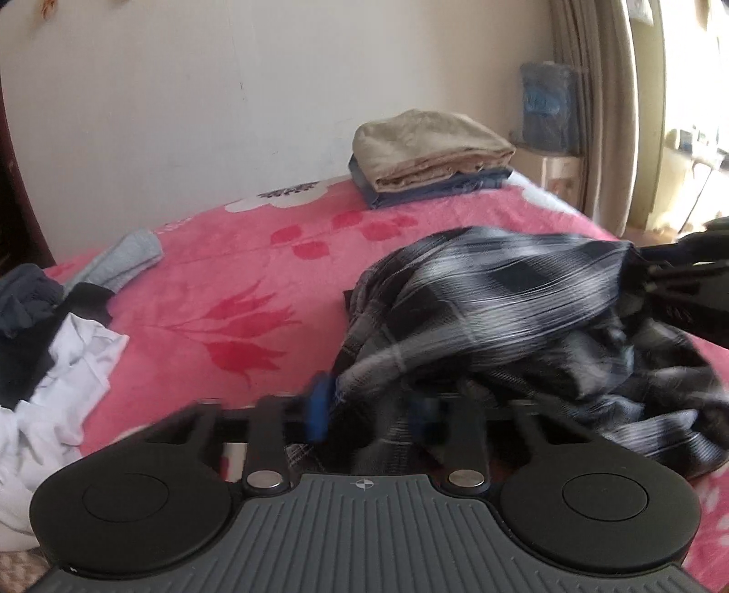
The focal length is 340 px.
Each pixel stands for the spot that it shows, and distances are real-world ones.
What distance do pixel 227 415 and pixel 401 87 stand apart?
4.793ft

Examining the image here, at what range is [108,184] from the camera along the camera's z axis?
1.107 m

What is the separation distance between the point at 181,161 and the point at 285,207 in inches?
39.35

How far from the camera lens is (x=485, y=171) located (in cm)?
46.6

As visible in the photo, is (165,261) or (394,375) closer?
(394,375)

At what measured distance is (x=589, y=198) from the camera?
4.116 ft

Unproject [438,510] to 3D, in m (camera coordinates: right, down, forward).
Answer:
(0.014, 0.040, 0.057)

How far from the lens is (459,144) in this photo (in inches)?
16.86

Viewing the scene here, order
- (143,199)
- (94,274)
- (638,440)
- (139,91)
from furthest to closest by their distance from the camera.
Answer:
(143,199) > (139,91) > (94,274) > (638,440)

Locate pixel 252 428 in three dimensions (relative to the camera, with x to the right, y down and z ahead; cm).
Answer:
(-3.1, 3.4, 8.4)

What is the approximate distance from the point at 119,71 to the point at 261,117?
0.682 meters

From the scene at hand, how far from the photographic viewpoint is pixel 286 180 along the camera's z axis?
133.5 cm

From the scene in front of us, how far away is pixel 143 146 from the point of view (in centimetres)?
107.4

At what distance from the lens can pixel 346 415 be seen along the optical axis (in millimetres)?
152

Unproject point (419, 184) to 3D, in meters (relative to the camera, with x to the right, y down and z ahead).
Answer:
(0.076, -0.169, 0.459)

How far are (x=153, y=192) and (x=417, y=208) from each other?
4.190ft

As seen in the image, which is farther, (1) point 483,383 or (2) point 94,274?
(2) point 94,274

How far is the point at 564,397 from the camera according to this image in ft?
0.484

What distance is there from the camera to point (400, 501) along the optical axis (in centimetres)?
6.0

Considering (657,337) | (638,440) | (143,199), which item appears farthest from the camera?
(143,199)

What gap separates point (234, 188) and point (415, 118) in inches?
40.18

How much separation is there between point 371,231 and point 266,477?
36.0cm

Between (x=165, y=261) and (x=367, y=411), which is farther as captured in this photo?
(x=165, y=261)
